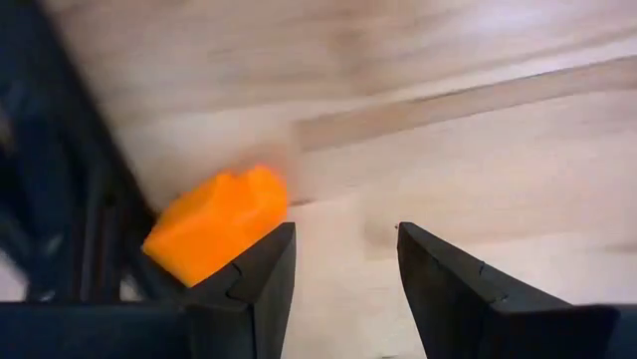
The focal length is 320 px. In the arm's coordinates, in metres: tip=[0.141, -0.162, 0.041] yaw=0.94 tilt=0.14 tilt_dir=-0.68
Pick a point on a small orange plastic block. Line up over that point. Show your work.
Small orange plastic block: at (222, 217)
Where the gripper would land: (342, 168)
Error right in the picture ≈ -0.051 m
Error up in the picture ≈ -0.008 m
Picture right, in the arm's axes = (cos(yaw), sin(yaw)) = (cos(0.94), sin(0.94)) = (0.590, 0.808)
Picture up, in the arm's axes = (-sin(yaw), cos(yaw)) = (-0.808, 0.590)
Move = error right × picture right + error up × picture up = -0.051 × (0.590, 0.808) + (-0.008) × (-0.808, 0.590) = (-0.024, -0.046) m
New position = tip + move = (0.141, -0.162) + (-0.024, -0.046) = (0.117, -0.208) m
Distance to move = √((-0.024)² + (-0.046)²) = 0.052 m
Lined up to begin with (within 0.02 m)? 0.052 ≥ 0.02, so no
